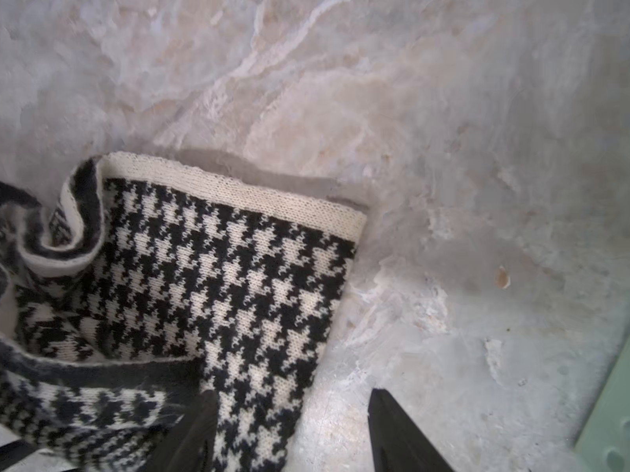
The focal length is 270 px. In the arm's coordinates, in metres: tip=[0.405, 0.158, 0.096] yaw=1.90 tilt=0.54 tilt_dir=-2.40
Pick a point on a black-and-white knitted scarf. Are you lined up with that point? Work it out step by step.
Black-and-white knitted scarf: at (138, 299)
Where the gripper would land: (327, 329)
Gap right in the picture ≈ -0.146 m
Gap up in the picture ≈ 0.011 m
Picture right, in the arm's axes = (cos(yaw), sin(yaw)) = (cos(1.90), sin(1.90)) = (-0.323, 0.946)
Picture up, in the arm's axes = (-sin(yaw), cos(yaw)) = (-0.946, -0.323)
Move = gap right · picture right + gap up · picture up = -0.146 · (-0.323, 0.946) + 0.011 · (-0.946, -0.323) = (0.037, -0.142) m
Goal = tip + move = (0.405, 0.158) + (0.037, -0.142) = (0.442, 0.016) m
Length of the move = √(0.037² + (-0.142)²) = 0.147 m
Lined up (within 0.02 m)? 0.147 ≥ 0.02, so no
